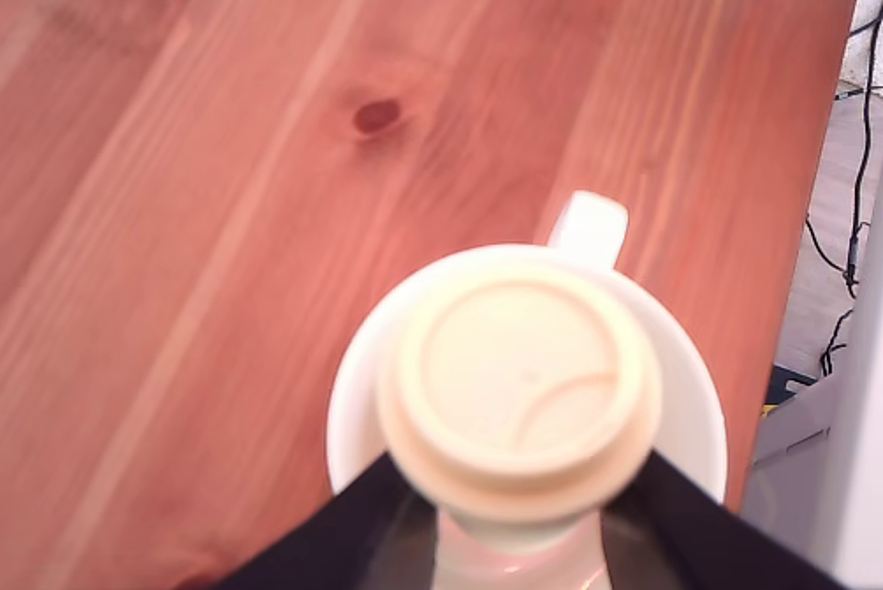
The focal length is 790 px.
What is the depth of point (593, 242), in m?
0.191
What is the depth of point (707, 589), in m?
0.077
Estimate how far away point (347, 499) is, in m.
0.099
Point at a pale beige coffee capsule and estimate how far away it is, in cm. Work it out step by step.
Location: (518, 386)
Edge pixels: (412, 315), (628, 479)
Apparent size = √((628 − 412)² + (479 − 315)²) = 271 px
Actual size ≈ 3.3 cm
Depth = focal length × actual size ÷ apparent size = 790 × 3.3 ÷ 271 = 9.6 cm
